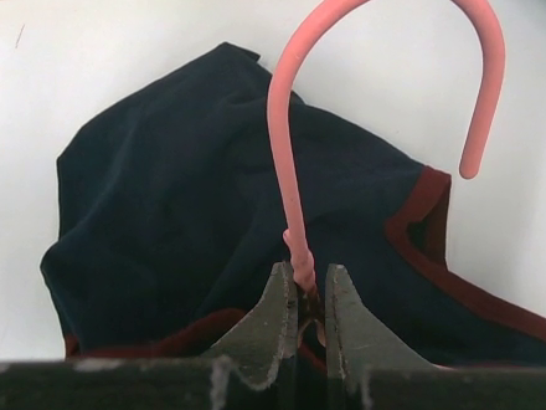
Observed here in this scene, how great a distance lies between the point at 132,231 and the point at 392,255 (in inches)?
7.38

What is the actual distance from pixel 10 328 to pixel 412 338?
13.26 inches

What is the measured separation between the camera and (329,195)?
311 mm

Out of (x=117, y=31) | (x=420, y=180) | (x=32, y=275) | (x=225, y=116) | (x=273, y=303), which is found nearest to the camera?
(x=273, y=303)

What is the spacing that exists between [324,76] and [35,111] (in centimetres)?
27.4

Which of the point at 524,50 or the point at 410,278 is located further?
the point at 524,50

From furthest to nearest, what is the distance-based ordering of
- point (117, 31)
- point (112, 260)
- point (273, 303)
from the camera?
point (117, 31) → point (112, 260) → point (273, 303)

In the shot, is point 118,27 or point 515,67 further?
point 118,27

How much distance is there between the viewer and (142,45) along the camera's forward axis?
470mm

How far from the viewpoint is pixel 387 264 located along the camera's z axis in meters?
0.324

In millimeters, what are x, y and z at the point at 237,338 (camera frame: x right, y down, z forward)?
(-6, 25, 90)

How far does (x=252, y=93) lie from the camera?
356 mm

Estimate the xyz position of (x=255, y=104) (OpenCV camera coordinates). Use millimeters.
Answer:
(-12, -69, 341)

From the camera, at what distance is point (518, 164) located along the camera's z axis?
365 millimetres

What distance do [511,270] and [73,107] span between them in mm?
406

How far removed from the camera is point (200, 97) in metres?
0.362

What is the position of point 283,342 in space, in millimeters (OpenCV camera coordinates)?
(2, 25, 88)

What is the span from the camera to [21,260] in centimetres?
44.1

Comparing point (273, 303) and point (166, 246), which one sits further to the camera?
point (166, 246)

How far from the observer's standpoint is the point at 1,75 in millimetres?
497

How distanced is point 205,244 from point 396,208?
0.446ft

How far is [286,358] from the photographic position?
80mm

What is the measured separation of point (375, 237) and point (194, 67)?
0.628ft
